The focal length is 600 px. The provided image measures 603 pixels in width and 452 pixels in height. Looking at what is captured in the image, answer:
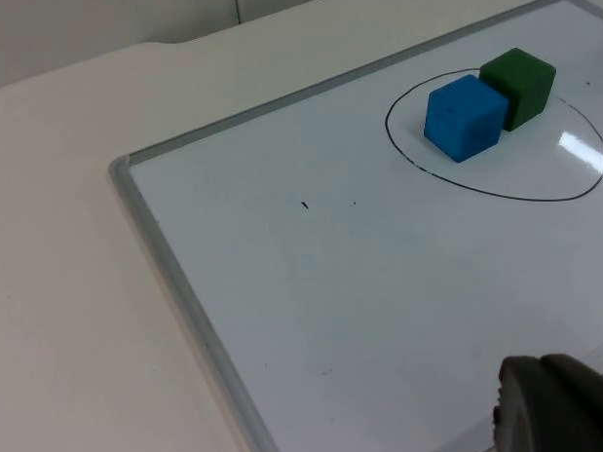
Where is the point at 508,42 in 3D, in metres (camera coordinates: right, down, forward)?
(0.233, -0.207, 0.680)

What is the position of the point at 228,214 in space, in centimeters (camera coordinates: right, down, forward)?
(-6.4, -1.0, 52.5)

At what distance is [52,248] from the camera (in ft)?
1.677

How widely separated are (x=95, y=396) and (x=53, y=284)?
114 mm

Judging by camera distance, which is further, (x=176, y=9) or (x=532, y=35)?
(x=176, y=9)

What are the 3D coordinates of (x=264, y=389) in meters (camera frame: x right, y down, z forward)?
(-0.026, 0.113, 0.413)

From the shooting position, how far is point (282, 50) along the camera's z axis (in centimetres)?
69.9

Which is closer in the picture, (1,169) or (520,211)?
(520,211)

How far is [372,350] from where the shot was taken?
0.429 meters

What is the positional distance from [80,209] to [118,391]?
19.1 centimetres

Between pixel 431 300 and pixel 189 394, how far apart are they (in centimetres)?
19.0

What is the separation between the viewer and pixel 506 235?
1.616 feet

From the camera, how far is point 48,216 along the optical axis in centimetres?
53.6

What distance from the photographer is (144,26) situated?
2.387 ft

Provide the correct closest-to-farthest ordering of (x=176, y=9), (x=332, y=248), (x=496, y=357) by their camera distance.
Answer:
(x=496, y=357)
(x=332, y=248)
(x=176, y=9)

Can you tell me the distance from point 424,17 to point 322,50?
0.451 feet

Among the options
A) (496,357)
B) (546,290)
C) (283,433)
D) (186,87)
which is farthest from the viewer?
(186,87)

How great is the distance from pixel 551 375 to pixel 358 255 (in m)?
0.381

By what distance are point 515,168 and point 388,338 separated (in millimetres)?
217

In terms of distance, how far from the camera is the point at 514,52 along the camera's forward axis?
0.573 metres

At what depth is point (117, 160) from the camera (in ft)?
1.905

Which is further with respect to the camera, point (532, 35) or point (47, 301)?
point (532, 35)

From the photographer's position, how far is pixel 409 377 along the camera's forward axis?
0.413 m
